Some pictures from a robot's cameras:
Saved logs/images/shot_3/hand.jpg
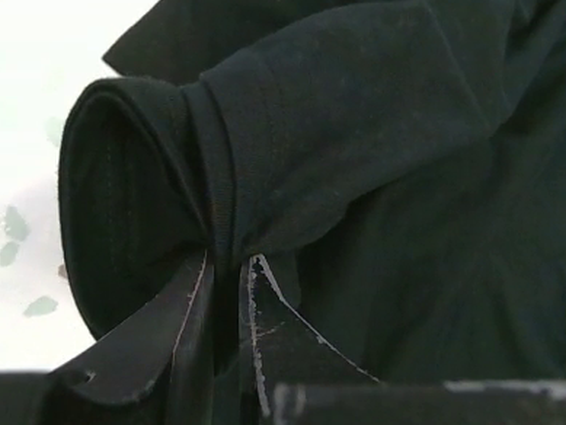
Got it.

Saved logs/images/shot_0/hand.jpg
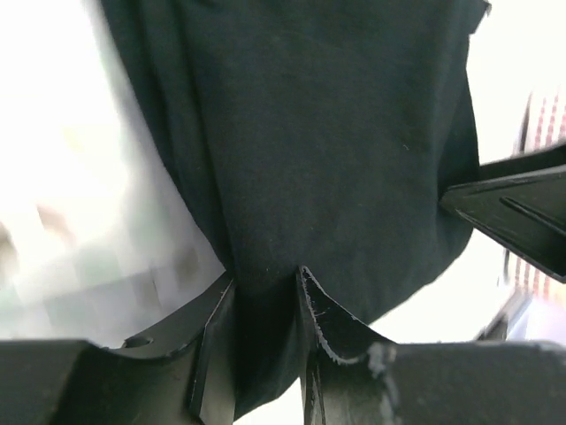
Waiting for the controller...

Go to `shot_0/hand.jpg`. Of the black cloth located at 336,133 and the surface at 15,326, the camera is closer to the surface at 15,326.
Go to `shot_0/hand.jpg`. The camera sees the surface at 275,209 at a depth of 140 mm.
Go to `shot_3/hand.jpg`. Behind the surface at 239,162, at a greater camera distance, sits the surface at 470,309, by 174 mm.
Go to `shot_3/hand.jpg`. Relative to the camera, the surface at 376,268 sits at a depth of 305 mm.
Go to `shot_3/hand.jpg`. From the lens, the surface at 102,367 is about 77 mm away.
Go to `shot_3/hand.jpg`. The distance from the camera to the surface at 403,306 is 311 mm.
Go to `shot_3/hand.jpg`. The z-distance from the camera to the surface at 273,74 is 171 mm.
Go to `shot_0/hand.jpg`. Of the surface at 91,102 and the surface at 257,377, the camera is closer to the surface at 91,102.
